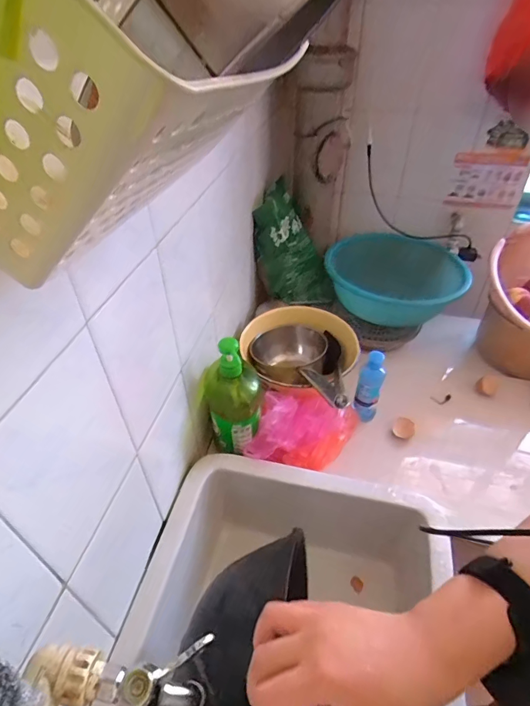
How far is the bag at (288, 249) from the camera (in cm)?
96.4
